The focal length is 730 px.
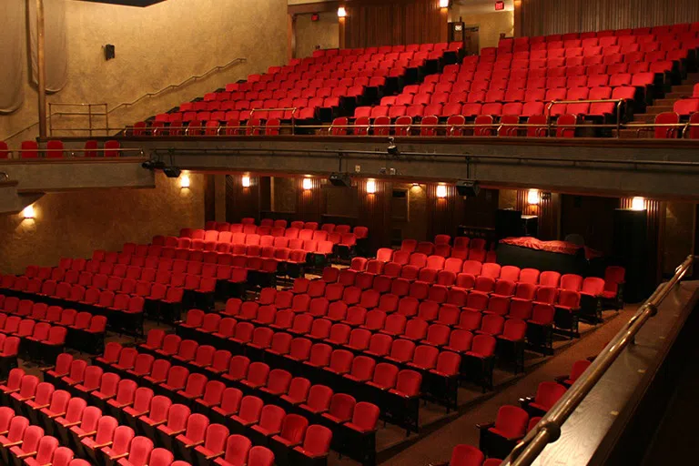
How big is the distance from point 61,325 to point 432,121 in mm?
5939

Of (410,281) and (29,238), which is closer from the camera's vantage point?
(410,281)

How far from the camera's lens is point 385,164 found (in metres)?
10.8

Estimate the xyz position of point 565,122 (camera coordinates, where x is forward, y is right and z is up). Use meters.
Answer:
(9.23, 2.72, 1.39)

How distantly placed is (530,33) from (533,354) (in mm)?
8423

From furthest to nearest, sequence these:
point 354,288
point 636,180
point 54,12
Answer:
point 54,12, point 354,288, point 636,180

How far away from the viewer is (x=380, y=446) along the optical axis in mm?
6699

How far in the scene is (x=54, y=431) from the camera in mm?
7258

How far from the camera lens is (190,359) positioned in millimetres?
8242

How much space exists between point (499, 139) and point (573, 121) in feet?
3.07

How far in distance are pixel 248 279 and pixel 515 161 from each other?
4.81m

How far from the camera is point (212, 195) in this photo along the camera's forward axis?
648 inches

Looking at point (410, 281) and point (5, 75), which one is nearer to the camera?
point (410, 281)

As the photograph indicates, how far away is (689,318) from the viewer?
3.21 metres

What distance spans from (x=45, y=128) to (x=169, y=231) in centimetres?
320

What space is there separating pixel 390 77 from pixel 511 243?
4798 mm

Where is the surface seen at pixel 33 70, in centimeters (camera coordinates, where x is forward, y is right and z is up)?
(1424, -613, 315)

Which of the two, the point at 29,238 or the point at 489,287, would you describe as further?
the point at 29,238

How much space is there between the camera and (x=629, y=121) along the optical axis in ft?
32.4

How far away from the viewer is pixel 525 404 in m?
6.22

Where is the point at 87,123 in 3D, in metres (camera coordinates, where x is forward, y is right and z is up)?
(15.23, -5.43, 2.28)

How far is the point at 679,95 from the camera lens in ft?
34.1

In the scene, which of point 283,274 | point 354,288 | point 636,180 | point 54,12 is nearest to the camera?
point 636,180
